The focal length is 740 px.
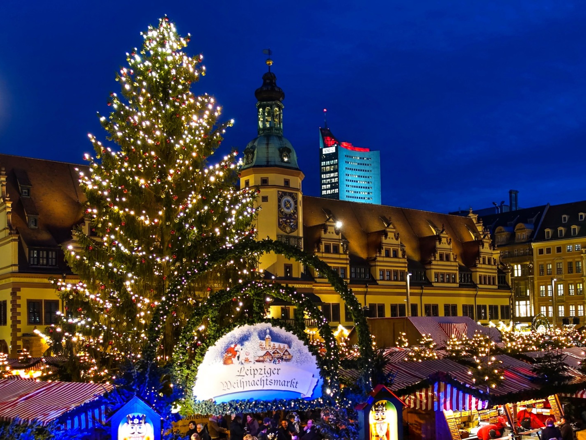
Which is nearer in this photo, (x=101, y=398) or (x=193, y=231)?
(x=101, y=398)

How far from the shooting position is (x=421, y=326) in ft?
91.7

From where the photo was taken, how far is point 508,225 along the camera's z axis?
78.1 m

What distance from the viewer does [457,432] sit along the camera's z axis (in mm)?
19256

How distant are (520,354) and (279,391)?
12.1 meters

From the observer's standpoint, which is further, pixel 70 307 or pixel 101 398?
pixel 70 307

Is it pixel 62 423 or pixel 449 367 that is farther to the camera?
pixel 449 367

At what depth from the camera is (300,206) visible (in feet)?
164

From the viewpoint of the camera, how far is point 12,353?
37305 mm

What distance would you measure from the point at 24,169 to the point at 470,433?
31.4 meters

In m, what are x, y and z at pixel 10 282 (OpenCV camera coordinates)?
(-14.75, 3.24, 38.58)

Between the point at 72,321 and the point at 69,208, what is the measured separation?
23.6m

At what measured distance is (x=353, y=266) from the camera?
55148mm

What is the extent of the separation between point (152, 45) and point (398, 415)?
12.4m

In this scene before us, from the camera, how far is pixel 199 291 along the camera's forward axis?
69.1ft

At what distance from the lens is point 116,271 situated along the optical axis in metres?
19.5

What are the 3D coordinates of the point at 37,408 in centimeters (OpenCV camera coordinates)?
(-438, 322, 1267)

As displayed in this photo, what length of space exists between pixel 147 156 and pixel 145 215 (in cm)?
156

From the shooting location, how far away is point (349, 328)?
52.1m

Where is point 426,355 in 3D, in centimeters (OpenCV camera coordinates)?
(386, 389, 2135)

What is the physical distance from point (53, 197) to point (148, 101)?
79.1 ft
